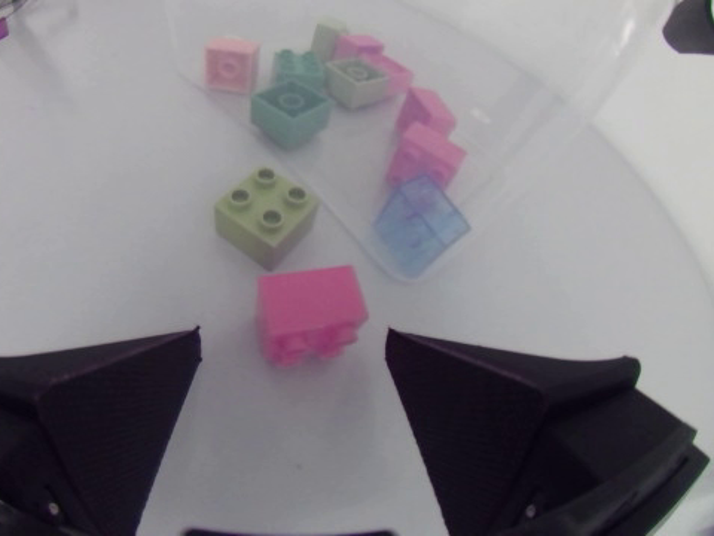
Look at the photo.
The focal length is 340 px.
### Which of the two, the loose brick located at <311, 314> or the spot at pixel <100, 96>, is further from the camera?
The spot at pixel <100, 96>, I'd say.

### Please give distance of the spot at pixel <219, 128> from the spot at pixel <164, 276>.
Roughly 9.8 cm in a straight line.

### What is the true 3D distance from the loose brick located at <311, 314> to the spot at pixel <551, 305>?
roughly 14.8 cm

### What's the spatial distance between the spot at pixel <488, 279> and the spot at pixel <100, 96>?
It comes to 27.5 cm.

